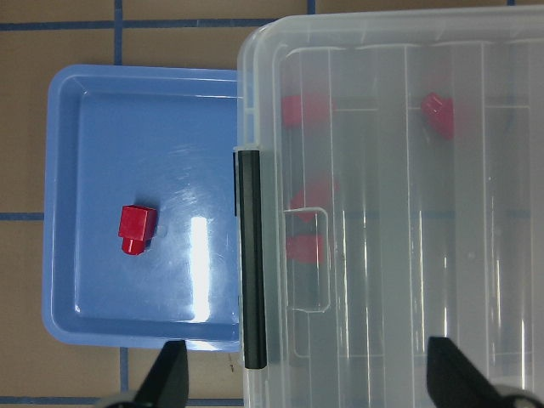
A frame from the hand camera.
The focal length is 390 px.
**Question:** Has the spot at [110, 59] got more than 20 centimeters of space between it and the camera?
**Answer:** Yes

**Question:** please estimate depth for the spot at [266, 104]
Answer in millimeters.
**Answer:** About 324 millimeters

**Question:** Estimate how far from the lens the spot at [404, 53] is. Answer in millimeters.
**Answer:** About 338 millimeters

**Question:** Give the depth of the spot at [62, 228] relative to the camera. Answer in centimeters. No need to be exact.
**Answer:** About 47 centimeters

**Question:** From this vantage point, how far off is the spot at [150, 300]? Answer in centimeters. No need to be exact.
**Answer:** About 49 centimeters

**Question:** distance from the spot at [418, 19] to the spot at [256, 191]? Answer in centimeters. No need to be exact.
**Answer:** About 18 centimeters

